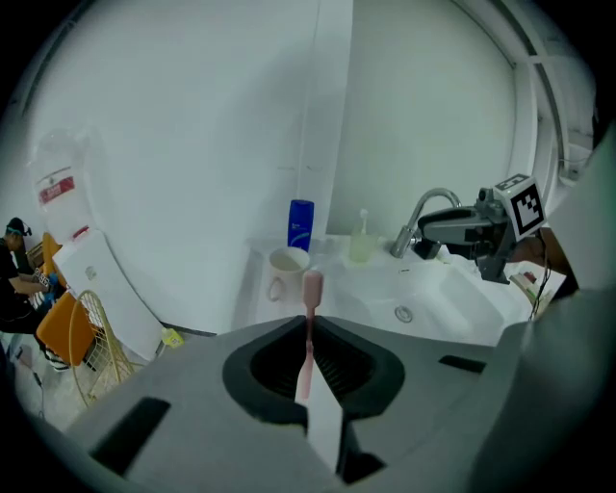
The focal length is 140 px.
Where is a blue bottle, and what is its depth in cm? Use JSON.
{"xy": [300, 223], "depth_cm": 31.6}
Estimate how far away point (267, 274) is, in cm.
34.9
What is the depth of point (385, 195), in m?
0.552
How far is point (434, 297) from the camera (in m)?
0.470
